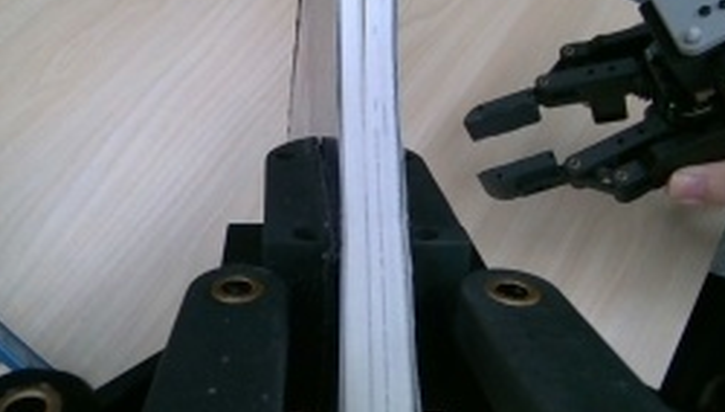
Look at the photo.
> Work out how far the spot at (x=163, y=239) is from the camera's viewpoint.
The spot at (x=163, y=239) appears at a camera distance of 15.0 inches.
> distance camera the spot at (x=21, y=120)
From where the picture was taken, the spot at (x=21, y=120) is about 15.7 inches away.
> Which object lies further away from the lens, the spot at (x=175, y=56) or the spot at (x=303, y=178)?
For the spot at (x=175, y=56) versus the spot at (x=303, y=178), the deeper object is the spot at (x=175, y=56).
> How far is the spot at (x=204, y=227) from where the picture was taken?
The camera depth at the spot at (x=204, y=227) is 15.3 inches.
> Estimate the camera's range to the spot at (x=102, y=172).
From the viewpoint of this photo, the spot at (x=102, y=172) is 15.5 inches away.
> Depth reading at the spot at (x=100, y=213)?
Seen from the camera, the spot at (x=100, y=213) lies at a depth of 15.0 inches.
